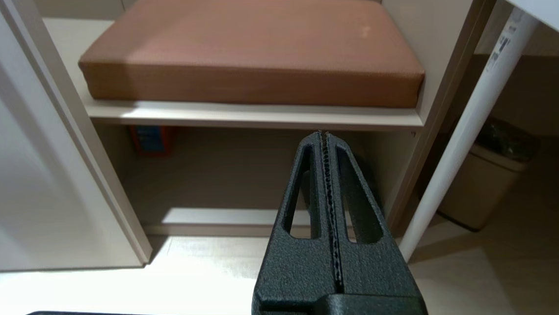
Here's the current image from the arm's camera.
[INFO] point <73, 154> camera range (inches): 22.8
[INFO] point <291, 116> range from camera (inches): 25.4
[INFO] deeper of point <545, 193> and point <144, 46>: point <545, 193>
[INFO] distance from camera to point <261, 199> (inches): 37.1
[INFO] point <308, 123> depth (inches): 25.1
